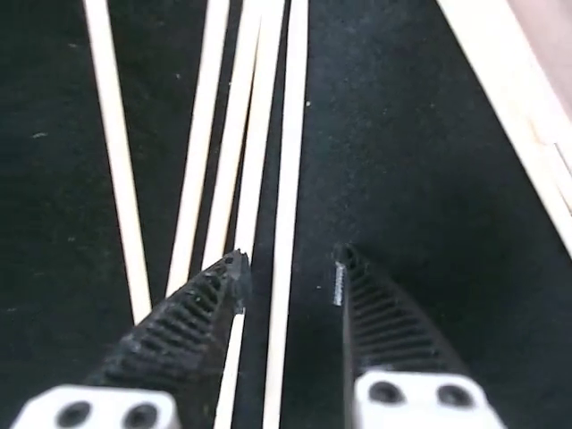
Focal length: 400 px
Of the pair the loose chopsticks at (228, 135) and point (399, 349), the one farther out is the loose chopsticks at (228, 135).
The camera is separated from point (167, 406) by 72 mm.
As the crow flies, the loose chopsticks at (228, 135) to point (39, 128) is 58 mm.
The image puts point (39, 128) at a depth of 126 mm.
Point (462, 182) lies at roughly 135 mm from the camera.
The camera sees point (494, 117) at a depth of 131 mm.
